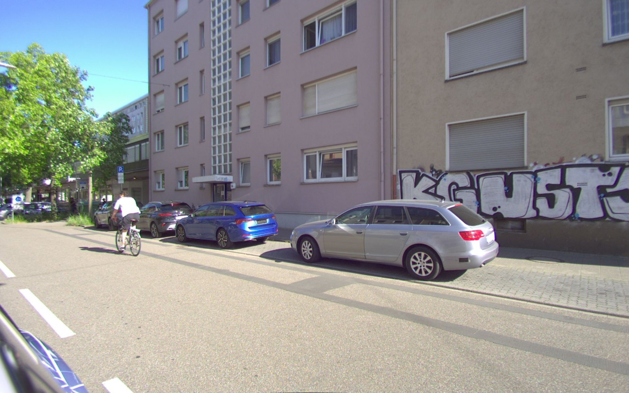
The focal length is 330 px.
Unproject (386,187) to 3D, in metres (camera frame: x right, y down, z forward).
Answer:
(2.66, -0.28, 11.36)

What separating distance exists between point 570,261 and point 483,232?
3.10 meters

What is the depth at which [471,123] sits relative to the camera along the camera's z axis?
381 inches

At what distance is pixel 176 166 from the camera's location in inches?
848

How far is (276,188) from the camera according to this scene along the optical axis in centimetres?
1510

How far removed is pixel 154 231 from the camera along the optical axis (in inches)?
534

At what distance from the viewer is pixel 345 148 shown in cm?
1271

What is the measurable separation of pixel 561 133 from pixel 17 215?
3658 cm

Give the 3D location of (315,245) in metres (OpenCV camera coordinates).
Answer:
(0.13, 1.15, 7.70)

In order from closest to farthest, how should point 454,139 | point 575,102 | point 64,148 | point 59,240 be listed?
1. point 575,102
2. point 454,139
3. point 59,240
4. point 64,148

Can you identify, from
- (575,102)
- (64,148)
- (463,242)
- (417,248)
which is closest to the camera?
(463,242)

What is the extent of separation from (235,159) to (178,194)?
6538 mm

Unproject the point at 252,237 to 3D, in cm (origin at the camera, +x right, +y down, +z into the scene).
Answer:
(-175, 125, 999)

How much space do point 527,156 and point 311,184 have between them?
756cm

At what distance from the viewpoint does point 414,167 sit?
10.8 m

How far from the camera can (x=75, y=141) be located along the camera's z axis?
21.8 m

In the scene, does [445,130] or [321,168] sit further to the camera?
[321,168]

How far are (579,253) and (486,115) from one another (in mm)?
4144

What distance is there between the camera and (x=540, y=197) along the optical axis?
28.0 ft

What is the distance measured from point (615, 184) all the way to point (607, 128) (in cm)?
130

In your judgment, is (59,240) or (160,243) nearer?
(160,243)

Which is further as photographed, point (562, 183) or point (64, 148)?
point (64, 148)

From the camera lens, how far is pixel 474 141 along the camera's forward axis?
965cm
